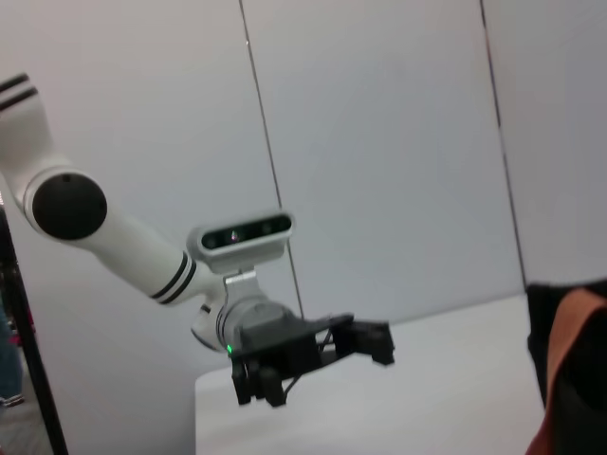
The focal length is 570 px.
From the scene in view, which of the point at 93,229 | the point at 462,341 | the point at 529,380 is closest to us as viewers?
the point at 93,229

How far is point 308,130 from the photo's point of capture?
90.9 centimetres

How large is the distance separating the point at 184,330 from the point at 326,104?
16.41 inches

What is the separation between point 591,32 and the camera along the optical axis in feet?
2.453

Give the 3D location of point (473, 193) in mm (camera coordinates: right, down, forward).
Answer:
(278, -60, 976)

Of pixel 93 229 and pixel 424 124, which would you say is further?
pixel 424 124

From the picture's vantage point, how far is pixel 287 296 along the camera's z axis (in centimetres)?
92.6

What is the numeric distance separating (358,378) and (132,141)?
473 mm

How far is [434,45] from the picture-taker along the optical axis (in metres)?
0.938

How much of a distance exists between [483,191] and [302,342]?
641 mm

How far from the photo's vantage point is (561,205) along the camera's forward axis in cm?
88.5

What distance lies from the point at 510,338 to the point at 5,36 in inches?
32.22

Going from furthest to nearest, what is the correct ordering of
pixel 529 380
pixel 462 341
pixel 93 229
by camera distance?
1. pixel 462 341
2. pixel 529 380
3. pixel 93 229

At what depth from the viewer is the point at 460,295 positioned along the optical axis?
0.989 metres

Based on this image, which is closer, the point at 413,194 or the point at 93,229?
the point at 93,229

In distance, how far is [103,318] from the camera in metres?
0.860

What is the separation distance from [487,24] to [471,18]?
0.029 m

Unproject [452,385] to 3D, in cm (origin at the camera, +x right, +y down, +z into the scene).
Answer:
(16.8, 18.3, 67.8)

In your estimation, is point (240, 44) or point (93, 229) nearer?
point (93, 229)

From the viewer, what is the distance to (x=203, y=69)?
86.7cm

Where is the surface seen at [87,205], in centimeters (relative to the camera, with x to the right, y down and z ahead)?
(-18.1, -2.0, 47.2)

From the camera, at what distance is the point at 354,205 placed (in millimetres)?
935

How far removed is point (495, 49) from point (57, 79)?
0.681 m
